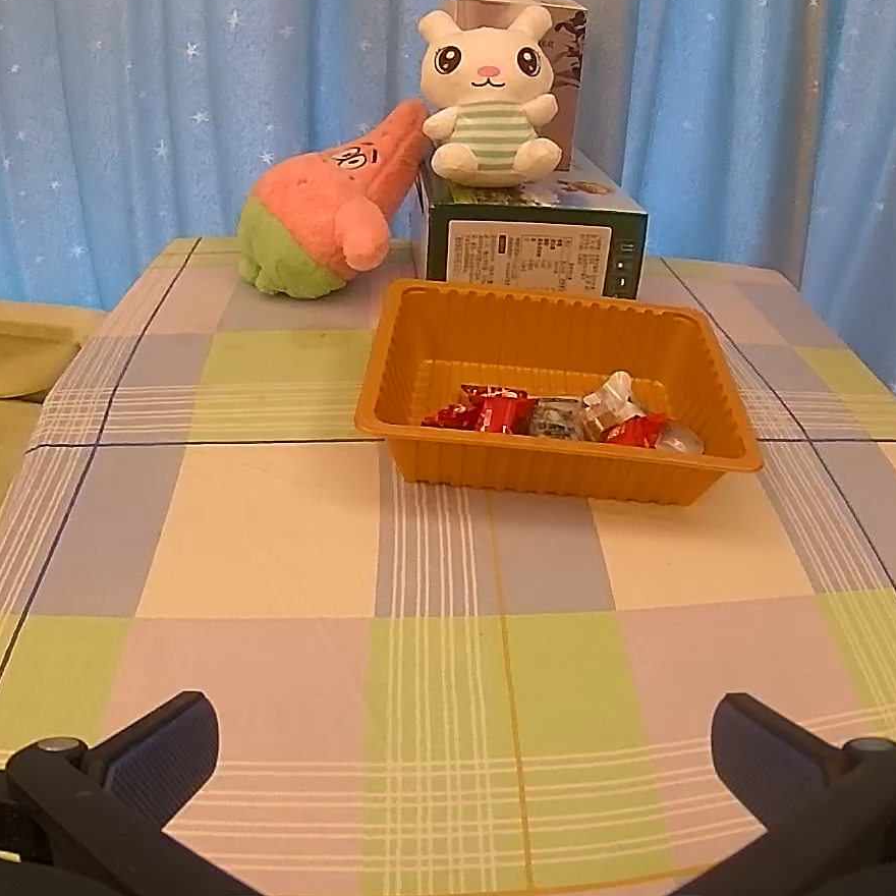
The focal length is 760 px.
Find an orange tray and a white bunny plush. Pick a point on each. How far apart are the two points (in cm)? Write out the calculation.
Orange tray: at (443, 337), depth ≈ 63.6 cm
White bunny plush: at (488, 79), depth ≈ 59.8 cm
Difference in the image plane ≈ 23.9 cm
Depth difference = 63.6 − 59.8 = 3.8 cm
Straight-line distance = √(difference in the image plane² + depth difference²) = √(23.9² + 3.8²) = 24.2 cm
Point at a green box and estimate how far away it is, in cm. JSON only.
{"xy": [567, 231], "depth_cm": 65.5}
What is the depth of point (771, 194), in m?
0.88
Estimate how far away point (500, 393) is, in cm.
58.1
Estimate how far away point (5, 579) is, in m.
0.43
